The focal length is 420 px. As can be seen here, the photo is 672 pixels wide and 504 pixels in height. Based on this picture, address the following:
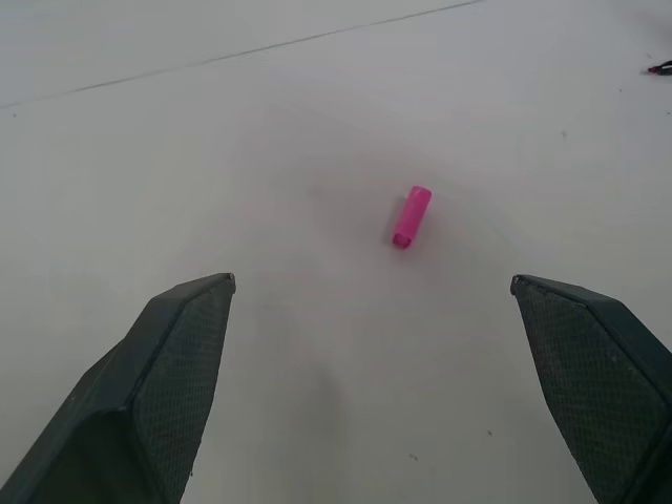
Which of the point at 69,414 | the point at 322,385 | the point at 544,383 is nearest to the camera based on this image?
the point at 69,414

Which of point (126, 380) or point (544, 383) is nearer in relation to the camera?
point (126, 380)

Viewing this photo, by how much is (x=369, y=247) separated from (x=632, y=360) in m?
0.121

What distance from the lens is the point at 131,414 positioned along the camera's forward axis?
5.6cm

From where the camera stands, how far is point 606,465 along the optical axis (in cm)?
6.7

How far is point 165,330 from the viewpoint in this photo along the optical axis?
6.6 cm

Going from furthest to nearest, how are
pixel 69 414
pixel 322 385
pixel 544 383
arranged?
pixel 322 385 → pixel 544 383 → pixel 69 414

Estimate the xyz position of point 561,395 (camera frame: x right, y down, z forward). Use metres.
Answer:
(0.044, 0.028, 0.080)

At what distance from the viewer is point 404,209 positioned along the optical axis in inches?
7.05

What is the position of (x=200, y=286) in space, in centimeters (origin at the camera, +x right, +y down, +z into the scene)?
(-2.8, 0.7, 8.5)

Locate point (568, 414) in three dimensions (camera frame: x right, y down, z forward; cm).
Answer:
(4.4, 3.1, 7.8)

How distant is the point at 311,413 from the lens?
12.7cm

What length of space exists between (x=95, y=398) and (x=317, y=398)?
8.4 cm

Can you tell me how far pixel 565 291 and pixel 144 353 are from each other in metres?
0.077

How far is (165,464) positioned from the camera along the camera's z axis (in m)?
0.063

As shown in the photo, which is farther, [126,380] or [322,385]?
[322,385]

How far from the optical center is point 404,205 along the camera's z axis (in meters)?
0.182

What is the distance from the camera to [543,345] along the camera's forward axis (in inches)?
3.47

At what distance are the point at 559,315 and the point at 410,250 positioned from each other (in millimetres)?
99

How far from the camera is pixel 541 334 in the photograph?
3.51 inches

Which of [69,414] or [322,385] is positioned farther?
[322,385]

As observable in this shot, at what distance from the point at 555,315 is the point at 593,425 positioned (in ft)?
0.069
